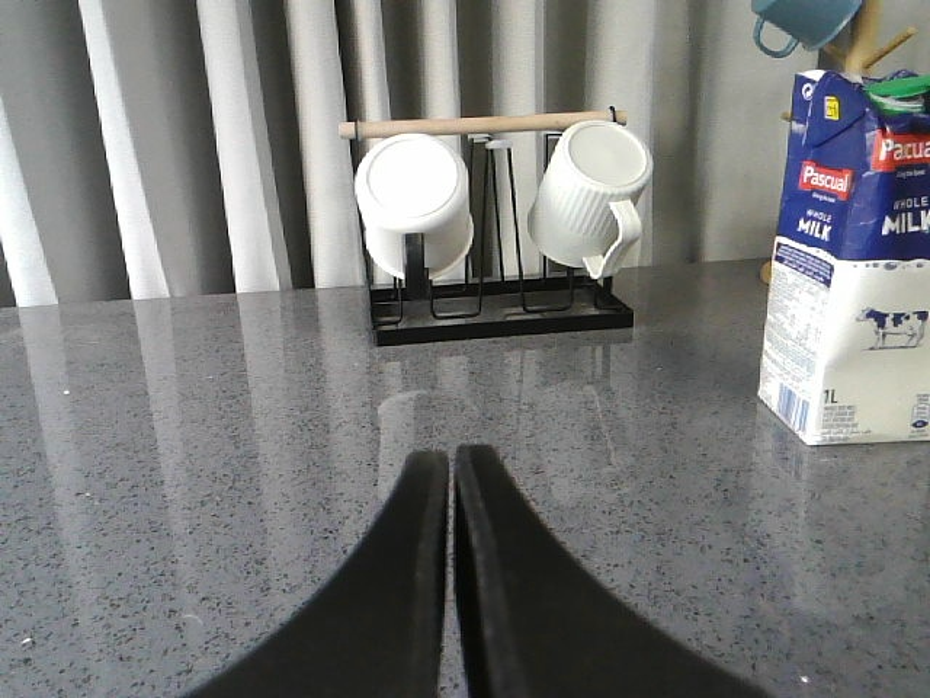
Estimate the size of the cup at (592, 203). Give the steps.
Physical span ≈ 11.8 cm
Edges: (566, 265), (625, 128)
Span in pixels = √((625 − 566)² + (265 − 128)²) = 149 px
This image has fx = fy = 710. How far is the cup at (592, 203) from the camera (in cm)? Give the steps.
Distance from the camera = focal length × physical span ÷ span in pixels = 710 × 11.8 ÷ 149 = 56.2 cm
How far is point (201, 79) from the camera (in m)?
0.722
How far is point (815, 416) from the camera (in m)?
0.402
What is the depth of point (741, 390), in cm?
48.5
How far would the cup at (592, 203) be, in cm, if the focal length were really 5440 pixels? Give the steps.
Distance from the camera = focal length × physical span ÷ span in pixels = 5440 × 11.8 ÷ 149 = 430.8 cm
